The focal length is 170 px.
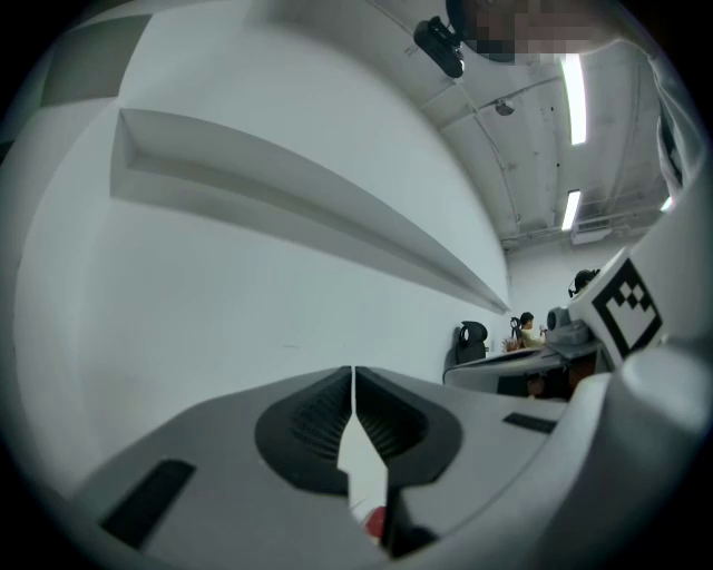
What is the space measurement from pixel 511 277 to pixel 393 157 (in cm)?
431.5

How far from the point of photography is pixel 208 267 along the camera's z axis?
0.303 meters

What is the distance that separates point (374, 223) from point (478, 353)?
1.130 meters

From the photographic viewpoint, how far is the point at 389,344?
0.618 meters

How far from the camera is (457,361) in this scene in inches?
32.90

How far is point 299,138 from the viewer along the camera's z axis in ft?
1.001

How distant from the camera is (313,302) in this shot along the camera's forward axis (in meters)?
0.454

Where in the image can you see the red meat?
(378, 522)

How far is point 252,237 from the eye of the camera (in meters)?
0.370

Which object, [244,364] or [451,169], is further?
[451,169]

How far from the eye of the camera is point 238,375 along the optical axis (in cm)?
31.2

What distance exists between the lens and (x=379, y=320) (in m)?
0.598

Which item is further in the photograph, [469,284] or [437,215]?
[469,284]

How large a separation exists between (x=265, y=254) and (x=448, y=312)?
1.030 metres

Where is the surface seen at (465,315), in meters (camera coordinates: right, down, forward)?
(0.854, 0.244, 1.185)

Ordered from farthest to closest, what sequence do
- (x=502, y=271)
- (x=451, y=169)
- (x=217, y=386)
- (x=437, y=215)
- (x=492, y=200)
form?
(x=502, y=271), (x=492, y=200), (x=451, y=169), (x=437, y=215), (x=217, y=386)

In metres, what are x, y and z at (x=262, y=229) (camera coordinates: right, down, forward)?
(-0.242, -0.141, 0.386)

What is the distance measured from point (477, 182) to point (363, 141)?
7.709ft
